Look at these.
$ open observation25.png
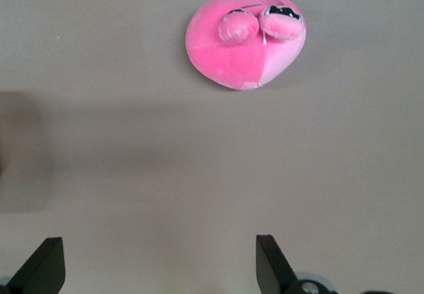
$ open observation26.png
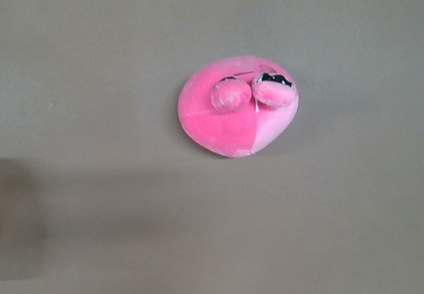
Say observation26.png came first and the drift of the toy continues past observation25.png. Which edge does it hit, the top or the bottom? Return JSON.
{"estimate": "the top"}

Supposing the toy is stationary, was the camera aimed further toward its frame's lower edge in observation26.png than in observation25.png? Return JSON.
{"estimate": "no"}

